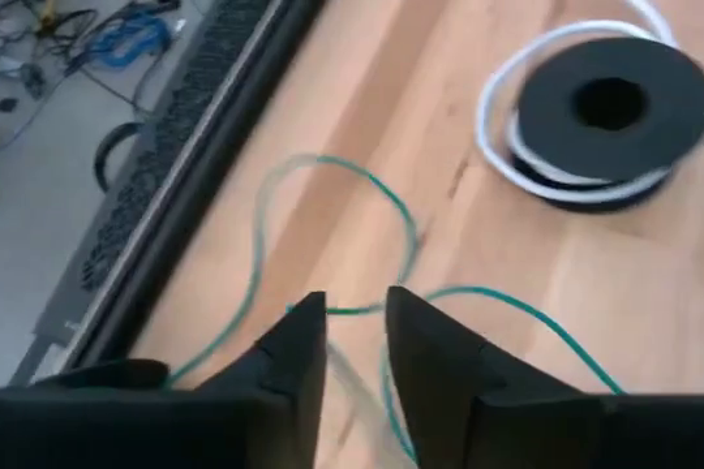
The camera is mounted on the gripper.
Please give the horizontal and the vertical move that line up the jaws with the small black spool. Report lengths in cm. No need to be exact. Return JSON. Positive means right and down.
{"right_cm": 11, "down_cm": -5}

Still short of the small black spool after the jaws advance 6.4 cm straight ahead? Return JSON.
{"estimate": true}

